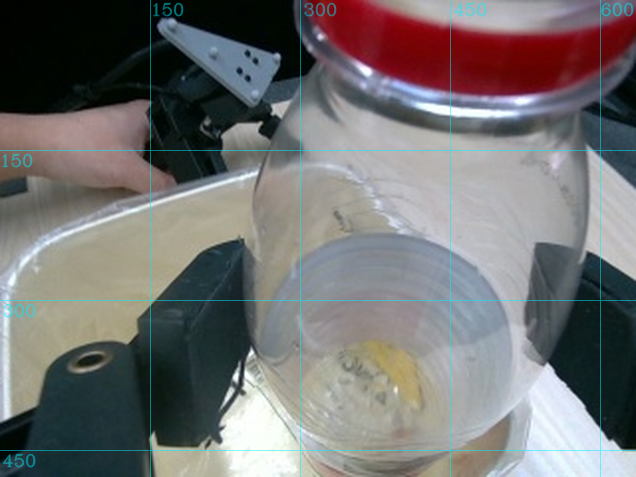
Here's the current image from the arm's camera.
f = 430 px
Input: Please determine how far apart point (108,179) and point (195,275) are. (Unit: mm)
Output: approximately 289 millimetres
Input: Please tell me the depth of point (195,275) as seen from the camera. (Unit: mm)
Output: approximately 82 millimetres
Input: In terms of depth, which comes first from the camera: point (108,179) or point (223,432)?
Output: point (223,432)
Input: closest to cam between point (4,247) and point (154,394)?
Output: point (154,394)
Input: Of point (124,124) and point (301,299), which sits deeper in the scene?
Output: point (124,124)
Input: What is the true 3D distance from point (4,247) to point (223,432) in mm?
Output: approximately 236 millimetres
